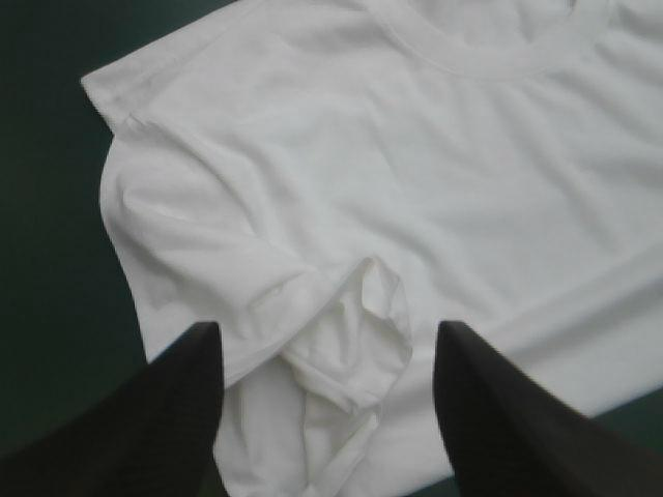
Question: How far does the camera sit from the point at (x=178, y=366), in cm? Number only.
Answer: 9.3

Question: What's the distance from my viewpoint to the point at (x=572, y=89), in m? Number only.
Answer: 0.323

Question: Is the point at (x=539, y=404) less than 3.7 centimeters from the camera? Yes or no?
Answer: No

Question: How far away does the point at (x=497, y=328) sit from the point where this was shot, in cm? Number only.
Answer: 29.5

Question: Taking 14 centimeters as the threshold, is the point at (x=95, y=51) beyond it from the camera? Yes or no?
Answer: Yes

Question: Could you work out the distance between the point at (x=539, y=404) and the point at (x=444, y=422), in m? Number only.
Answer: 0.033

